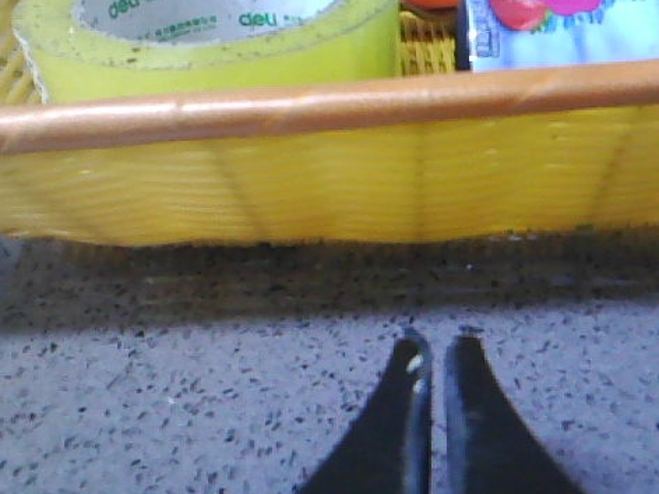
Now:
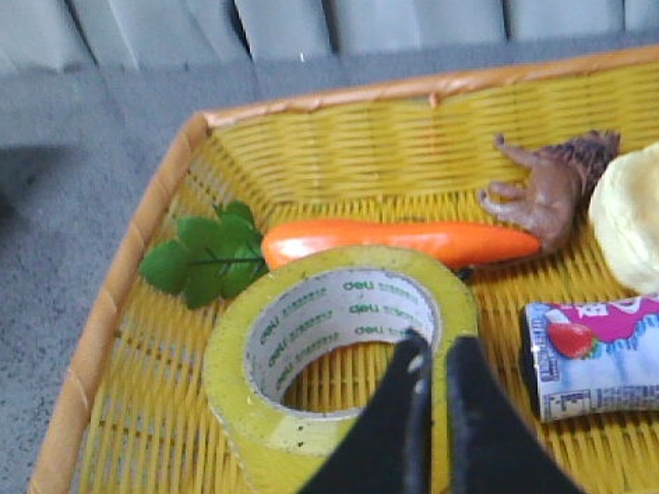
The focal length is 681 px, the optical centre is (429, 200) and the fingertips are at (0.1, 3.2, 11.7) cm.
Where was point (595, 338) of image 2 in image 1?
[550, 10]
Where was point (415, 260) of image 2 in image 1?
out of view
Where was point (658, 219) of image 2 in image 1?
out of view
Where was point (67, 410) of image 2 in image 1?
out of view
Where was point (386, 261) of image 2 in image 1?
out of view
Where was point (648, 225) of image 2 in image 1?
out of view
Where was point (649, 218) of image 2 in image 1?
out of view
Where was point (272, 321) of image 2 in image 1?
out of view
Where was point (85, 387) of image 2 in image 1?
out of view
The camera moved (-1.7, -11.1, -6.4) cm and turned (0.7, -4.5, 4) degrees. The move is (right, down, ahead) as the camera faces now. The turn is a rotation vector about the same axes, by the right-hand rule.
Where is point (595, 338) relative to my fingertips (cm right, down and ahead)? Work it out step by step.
Same point in image 1: (550, 10)
Lens distortion: small
With the camera's turn undone = (550, 10) rotated by (-0.7, 4.5, -4) degrees = (592, 6)
Disparity in y = 6 - 338 = -332 px
Pixels from centre = 6 - 200 = -194 px
Depth = (focal length * move down - pixels from centre * move ahead) / disparity = (681 * (-11.1) - (-194) * (-6.4)) / (-332) = (-7559.1 - 1241.6) / (-332) = -8800.7 / (-332) = 26.5 cm
Right of the camera = (x - centre x) * depth / focal length = (595 - 429) * 26.5 / 681 = 6.5 cm
Down from the camera = (y - centre y) * depth / focal length = (338 - 200) * 26.5 / 681 = 5.4 cm
From the fingertips = (right, down, depth) - fingertips = (6.5, 5.4, 26.5) - (0.1, 3.2, 11.7) = (6.4, 2.2, 14.8) cm
Between the fingers? no
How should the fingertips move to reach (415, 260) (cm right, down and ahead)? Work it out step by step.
Same point in image 1: out of view, so can't triangulate
Depth by eye: about 30.9 cm
Right of the camera = (x - centre x) * depth / focal length = (415 - 429) * 30.9 / 681 = -0.6 cm
Down from the camera = (y - centre y) * depth / focal length = (260 - 200) * 30.9 / 681 = 2.7 cm
From the fingertips = (right, down, depth) - fingertips = (-0.6, 2.7, 30.9) - (0.1, 3.2, 11.7) = (-0.7, -0.5, 19.2) cm
Between the fingers? no
